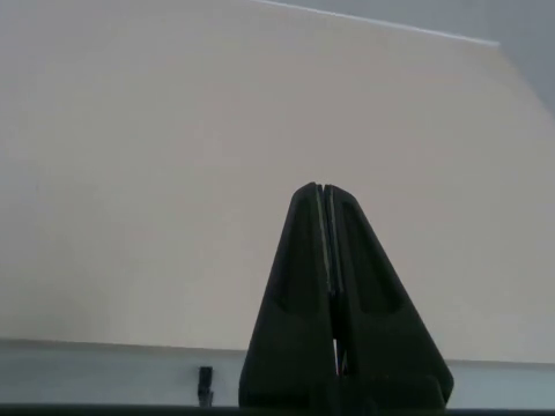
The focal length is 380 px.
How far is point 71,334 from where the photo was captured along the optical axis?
0.256m

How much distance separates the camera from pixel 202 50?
47.0 cm

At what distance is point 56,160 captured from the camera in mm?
337

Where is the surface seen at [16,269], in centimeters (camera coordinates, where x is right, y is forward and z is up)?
(-18.6, 27.6, -4.4)

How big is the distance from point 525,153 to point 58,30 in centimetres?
57.4

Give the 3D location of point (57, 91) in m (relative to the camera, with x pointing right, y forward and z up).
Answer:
(-0.222, 0.388, 0.117)

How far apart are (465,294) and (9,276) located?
35.0 centimetres

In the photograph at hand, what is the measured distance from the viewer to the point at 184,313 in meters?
0.274

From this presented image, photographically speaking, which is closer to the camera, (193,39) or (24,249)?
(24,249)

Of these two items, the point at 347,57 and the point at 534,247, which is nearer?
the point at 534,247

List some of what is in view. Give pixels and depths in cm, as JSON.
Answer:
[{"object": "desk", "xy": [135, 175], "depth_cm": 34.0}]

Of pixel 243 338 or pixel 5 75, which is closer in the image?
pixel 243 338

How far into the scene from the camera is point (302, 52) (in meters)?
0.503

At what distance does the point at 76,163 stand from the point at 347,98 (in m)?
0.302

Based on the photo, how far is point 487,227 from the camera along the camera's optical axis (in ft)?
1.175

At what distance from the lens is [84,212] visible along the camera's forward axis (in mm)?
311

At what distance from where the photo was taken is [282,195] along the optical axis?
350mm

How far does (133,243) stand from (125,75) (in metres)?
0.216
